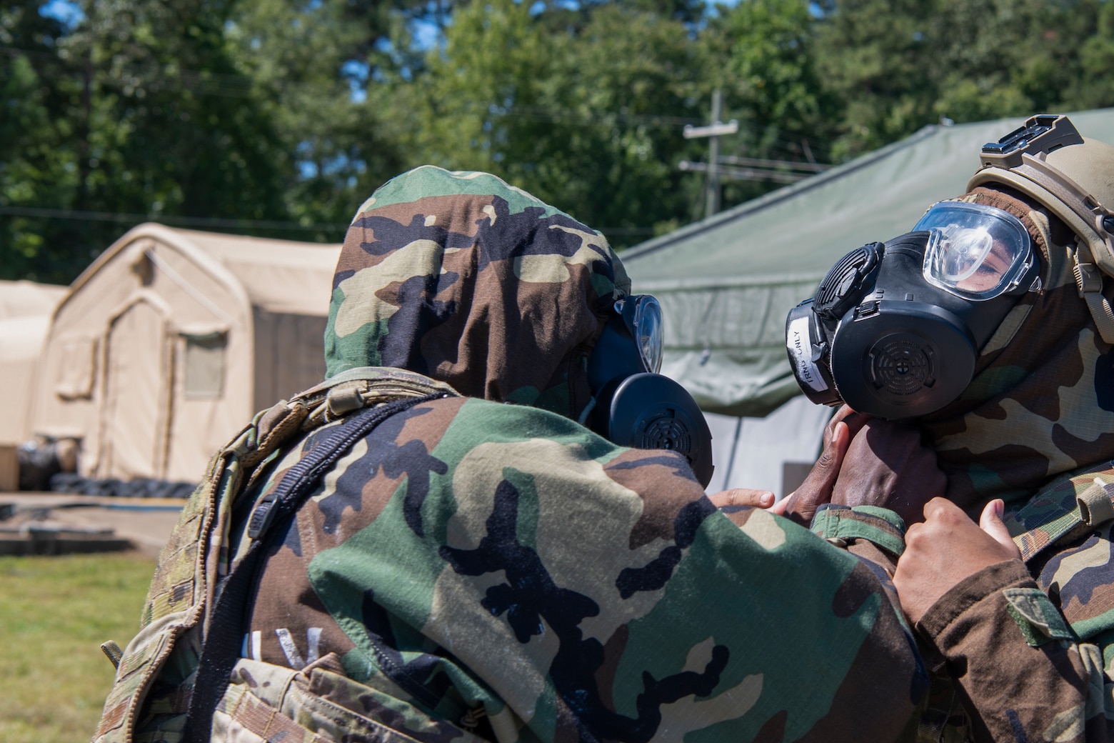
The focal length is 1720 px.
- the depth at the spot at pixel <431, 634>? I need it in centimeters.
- 104.5 cm
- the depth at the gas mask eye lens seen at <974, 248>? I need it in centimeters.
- 129.3 cm
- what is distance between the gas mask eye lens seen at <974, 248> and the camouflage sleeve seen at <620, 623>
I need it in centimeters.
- 43.3 cm
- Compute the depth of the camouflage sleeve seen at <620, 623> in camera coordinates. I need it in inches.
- 41.7 in
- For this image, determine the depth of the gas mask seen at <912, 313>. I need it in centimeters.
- 126.6 cm
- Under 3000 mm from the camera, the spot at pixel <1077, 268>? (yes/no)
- Yes
